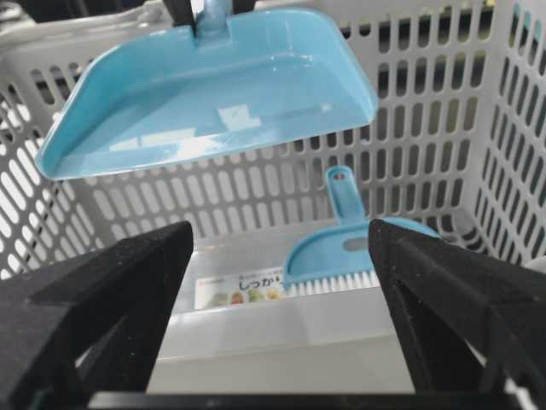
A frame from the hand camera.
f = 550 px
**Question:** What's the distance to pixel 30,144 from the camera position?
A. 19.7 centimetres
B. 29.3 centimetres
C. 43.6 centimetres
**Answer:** C.

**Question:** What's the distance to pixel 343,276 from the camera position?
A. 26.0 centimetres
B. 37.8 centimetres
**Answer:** B.

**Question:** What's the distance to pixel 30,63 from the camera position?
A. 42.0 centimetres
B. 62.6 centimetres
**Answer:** A.

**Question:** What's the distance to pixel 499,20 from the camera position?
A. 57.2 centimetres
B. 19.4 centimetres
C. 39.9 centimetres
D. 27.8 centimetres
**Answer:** C.

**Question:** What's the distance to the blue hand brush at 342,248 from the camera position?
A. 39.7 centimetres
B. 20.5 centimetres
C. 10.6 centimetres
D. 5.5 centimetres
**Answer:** A.

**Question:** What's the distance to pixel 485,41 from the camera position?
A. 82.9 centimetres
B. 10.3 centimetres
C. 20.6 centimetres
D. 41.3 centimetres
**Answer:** D.

